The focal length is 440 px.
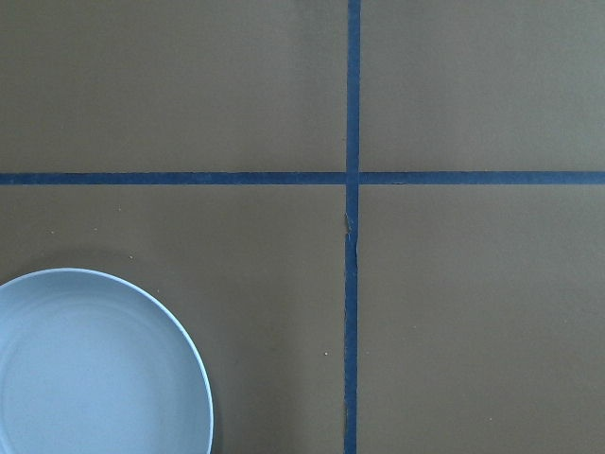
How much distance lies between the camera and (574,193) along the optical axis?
34.0 cm

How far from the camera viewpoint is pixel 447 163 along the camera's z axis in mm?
346

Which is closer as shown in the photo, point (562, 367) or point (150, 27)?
point (562, 367)

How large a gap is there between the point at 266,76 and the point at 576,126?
24.8cm

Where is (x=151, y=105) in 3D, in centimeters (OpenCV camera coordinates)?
(-12.6, -9.9, 36.2)

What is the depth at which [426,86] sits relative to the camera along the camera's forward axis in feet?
1.140

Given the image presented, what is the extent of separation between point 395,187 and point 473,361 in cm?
15.0

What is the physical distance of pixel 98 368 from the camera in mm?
358

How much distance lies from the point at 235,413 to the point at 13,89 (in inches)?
13.01

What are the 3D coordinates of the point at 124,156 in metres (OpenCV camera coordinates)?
(-0.149, -0.057, 0.363)

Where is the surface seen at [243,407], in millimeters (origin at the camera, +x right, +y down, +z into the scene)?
(-49, 148, 356)

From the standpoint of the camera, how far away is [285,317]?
354 millimetres

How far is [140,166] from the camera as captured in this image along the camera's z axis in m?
0.362

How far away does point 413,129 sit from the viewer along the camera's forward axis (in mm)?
348

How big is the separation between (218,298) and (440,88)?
0.245 metres

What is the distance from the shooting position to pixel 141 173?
36.2 cm

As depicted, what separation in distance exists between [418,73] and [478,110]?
2.20 inches

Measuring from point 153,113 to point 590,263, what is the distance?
1.209 ft

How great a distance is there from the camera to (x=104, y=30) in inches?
14.36
